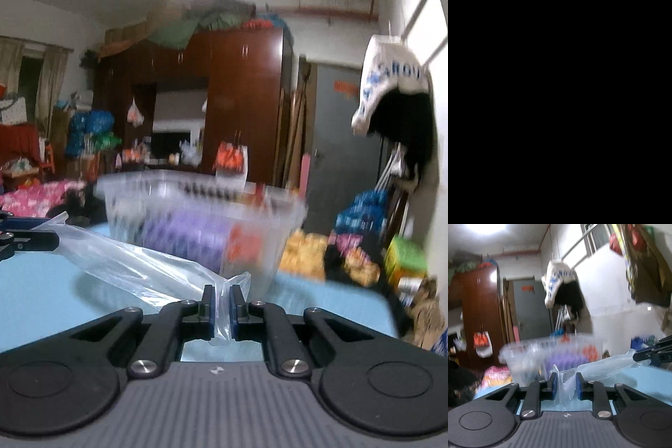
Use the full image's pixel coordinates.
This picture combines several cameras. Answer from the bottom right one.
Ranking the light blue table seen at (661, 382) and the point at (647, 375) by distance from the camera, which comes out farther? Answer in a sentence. Depth comparison of the light blue table seen at (661, 382) and the point at (647, 375): the farther is the point at (647, 375).
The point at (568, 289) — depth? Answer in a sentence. The depth of the point at (568, 289) is 1.46 m.
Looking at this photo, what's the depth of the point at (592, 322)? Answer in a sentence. The depth of the point at (592, 322) is 1.41 m.
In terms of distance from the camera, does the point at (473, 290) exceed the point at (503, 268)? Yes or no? no
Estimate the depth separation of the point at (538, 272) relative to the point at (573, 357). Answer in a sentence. Seen from the camera, the point at (538, 272) lies further off than the point at (573, 357) by about 2.68 m.
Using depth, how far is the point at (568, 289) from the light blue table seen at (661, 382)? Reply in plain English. Straight-line distance, the point at (568, 289) to the light blue table seen at (661, 382): 1.40 m.
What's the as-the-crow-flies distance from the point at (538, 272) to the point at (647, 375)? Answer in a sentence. A string stretched from the point at (538, 272) to the point at (647, 375) would measure 3.31 m.
